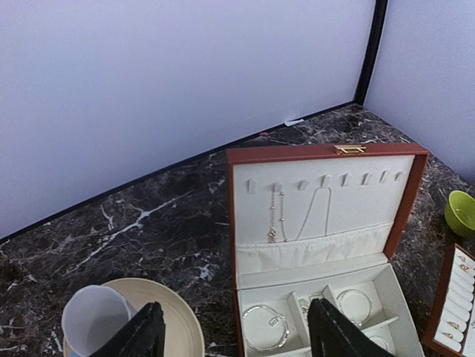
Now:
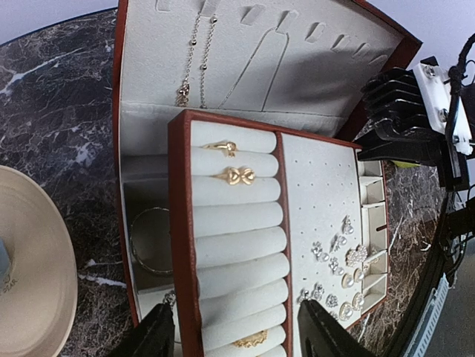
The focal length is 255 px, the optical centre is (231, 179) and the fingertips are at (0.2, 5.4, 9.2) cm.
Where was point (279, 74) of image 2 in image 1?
[331, 210]
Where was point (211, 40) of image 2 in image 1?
[283, 204]
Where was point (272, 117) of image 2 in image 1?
[333, 238]
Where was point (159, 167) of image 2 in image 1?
[261, 280]
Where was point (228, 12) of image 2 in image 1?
[289, 188]
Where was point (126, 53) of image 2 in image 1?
[236, 220]
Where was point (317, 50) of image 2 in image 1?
[352, 189]
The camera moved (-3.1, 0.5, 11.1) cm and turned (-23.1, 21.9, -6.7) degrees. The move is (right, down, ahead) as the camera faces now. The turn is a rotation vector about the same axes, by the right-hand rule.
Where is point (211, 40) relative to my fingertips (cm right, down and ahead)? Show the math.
Match in image 1: (283, 204)
Lens distortion: too large to triangulate
Estimated depth ≈ 13.9 cm
Right of the camera ≈ -1.2 cm
Down from the camera ≈ -8.4 cm
From the fingertips = (right, down, depth) - fingertips = (-1.2, -8.4, 13.9) - (0.2, 5.4, 9.2) = (-1.4, -13.8, 4.7) cm
Is that point where the fingertips would close? no
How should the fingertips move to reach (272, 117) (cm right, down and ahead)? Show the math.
Match in image 1: (333, 238)
Lens distortion: too large to triangulate
Estimated depth ≈ 21.2 cm
Right of the camera ≈ 3.6 cm
Down from the camera ≈ -5.3 cm
From the fingertips = (right, down, depth) - fingertips = (3.6, -5.3, 21.2) - (0.2, 5.4, 9.2) = (3.4, -10.7, 12.0) cm
Is that point where the fingertips would close? no
